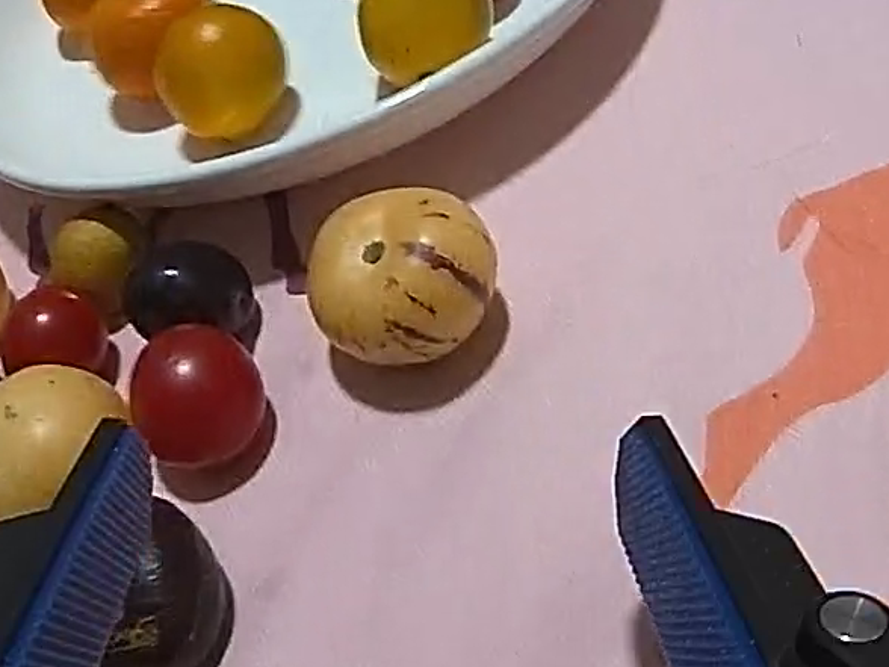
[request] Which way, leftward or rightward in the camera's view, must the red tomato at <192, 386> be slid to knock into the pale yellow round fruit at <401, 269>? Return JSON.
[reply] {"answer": "rightward"}
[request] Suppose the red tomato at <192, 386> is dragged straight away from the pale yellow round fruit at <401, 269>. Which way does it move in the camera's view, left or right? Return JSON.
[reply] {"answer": "left"}
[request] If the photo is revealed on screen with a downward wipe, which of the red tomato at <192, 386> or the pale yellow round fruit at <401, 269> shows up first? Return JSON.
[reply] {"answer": "the pale yellow round fruit"}
